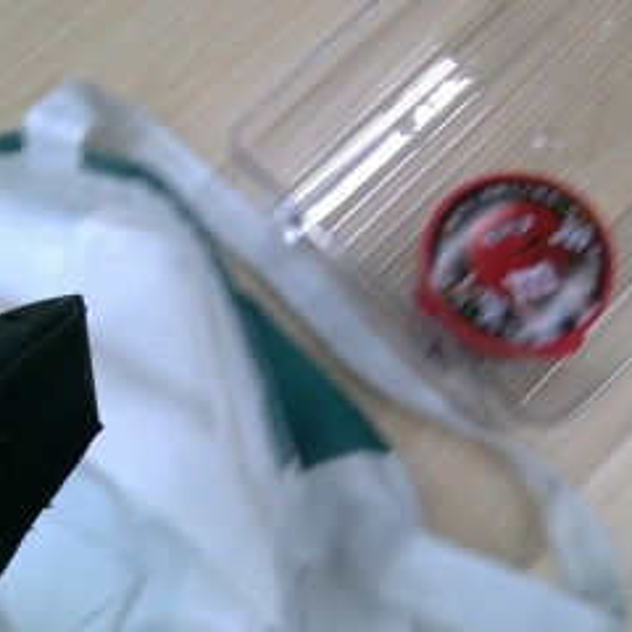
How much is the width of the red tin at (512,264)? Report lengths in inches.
Something like 2.8 inches.

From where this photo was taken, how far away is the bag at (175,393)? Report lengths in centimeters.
Roughly 23.9 centimeters from the viewpoint.

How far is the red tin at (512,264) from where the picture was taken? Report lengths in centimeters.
The camera is 22.2 centimeters from the red tin at (512,264).

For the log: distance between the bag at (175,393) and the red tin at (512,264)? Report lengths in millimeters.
It's about 146 millimeters.

